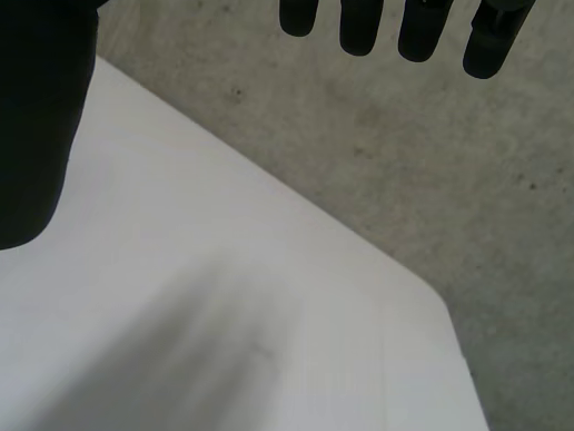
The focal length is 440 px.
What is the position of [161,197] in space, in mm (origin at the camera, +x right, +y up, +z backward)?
(-125, 18, -436)

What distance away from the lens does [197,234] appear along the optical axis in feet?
1.371

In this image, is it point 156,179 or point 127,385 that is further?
point 156,179

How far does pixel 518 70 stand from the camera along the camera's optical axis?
23.77 inches

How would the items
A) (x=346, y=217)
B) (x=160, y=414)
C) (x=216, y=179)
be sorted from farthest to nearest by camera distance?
1. (x=346, y=217)
2. (x=216, y=179)
3. (x=160, y=414)

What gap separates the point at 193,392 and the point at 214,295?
0.100 m

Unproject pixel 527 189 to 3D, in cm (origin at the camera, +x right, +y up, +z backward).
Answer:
(36.2, 3.9, -66.2)

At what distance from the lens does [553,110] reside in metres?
0.615

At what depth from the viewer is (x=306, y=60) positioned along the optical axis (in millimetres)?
646

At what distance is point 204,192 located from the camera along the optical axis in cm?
50.5

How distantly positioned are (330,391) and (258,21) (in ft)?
1.697

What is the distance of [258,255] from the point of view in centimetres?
45.6

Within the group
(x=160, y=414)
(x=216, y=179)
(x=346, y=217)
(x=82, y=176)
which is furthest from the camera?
(x=346, y=217)

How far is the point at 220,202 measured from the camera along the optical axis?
50.8 centimetres

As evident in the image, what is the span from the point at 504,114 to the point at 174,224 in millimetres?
495

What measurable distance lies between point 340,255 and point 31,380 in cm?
43.5

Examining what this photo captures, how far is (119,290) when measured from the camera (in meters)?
0.298

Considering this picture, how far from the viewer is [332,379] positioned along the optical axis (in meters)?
0.358

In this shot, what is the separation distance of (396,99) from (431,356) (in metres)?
0.360

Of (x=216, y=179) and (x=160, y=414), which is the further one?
(x=216, y=179)

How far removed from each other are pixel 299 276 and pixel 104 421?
27.7 cm

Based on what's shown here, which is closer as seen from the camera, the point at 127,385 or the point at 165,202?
the point at 127,385

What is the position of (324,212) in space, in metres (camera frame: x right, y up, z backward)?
(0.060, 0.006, -0.716)
